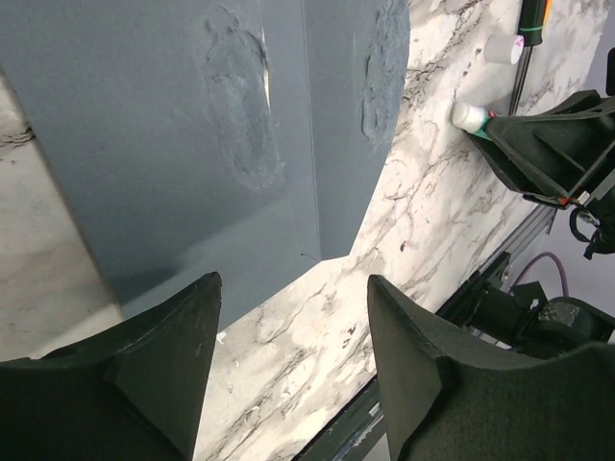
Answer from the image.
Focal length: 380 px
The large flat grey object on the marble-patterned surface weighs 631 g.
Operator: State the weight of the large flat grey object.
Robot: 631 g
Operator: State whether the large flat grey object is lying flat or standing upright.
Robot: Lying flat
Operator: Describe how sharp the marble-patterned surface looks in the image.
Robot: Fairly sharp, slightly soft
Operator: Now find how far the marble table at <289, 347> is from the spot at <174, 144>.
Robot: 0.155 meters
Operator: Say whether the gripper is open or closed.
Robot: Open
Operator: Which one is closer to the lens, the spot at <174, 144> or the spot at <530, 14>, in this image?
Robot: the spot at <174, 144>
